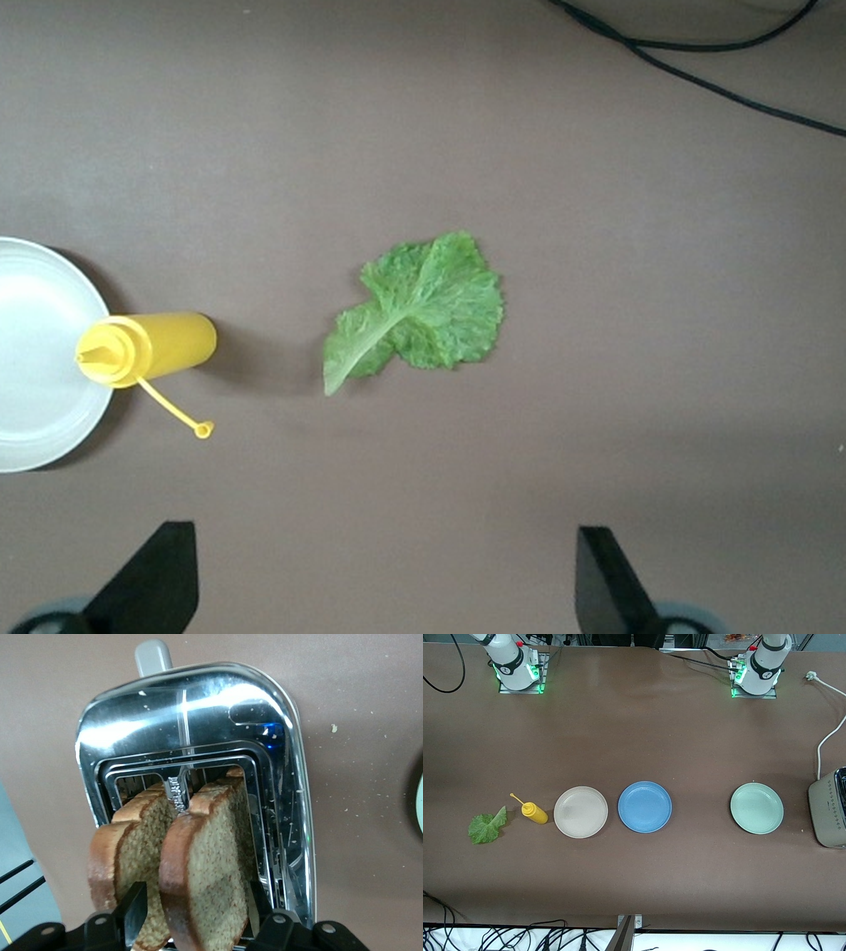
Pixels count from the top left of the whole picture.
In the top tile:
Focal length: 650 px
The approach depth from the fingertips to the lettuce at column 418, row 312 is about 38.2 centimeters.
